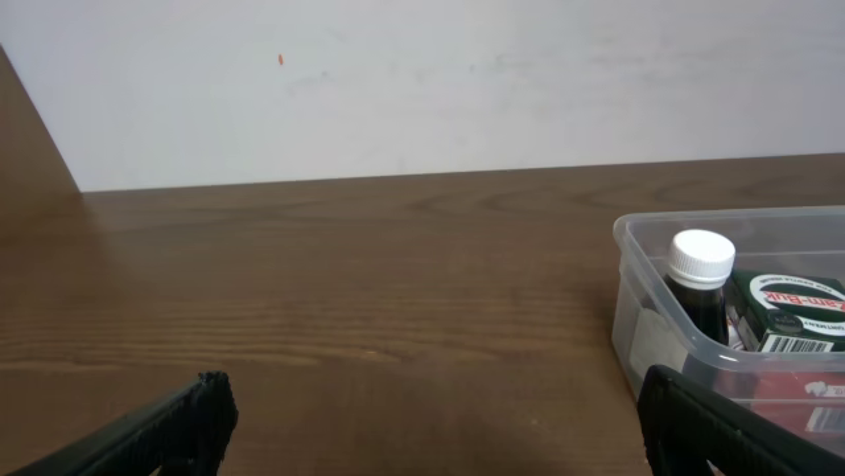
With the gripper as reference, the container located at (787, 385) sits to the right.
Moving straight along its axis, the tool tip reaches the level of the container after 75 mm.
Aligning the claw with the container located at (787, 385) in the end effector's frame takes 167 mm right and 74 mm down.
